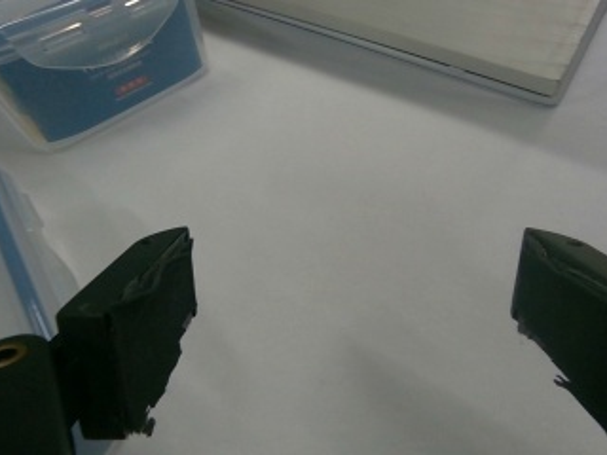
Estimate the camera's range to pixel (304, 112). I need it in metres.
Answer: Estimated at 0.238m.
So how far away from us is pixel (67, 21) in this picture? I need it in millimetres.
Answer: Maybe 194mm.
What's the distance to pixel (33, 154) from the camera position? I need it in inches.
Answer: The depth is 9.1in.
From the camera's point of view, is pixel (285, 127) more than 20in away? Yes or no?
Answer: no
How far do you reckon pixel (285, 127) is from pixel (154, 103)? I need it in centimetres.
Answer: About 8.6cm, straight-line.
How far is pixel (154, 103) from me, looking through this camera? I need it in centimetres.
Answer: Roughly 25.3cm.
